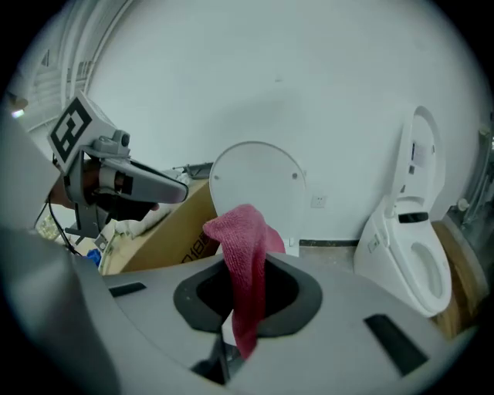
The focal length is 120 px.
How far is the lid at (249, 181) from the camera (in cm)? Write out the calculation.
Actual size ≈ 34.4 cm
Opposite edges: (212, 168), (303, 200)
Apparent size = √((303 - 212)² + (200 - 168)²) = 96 px
Distance from the camera = focal length · actual size / apparent size = 120 · 34.4 / 96 = 43.0 cm
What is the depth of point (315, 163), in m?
0.530
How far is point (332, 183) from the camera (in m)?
0.556
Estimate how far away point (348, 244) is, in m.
0.744
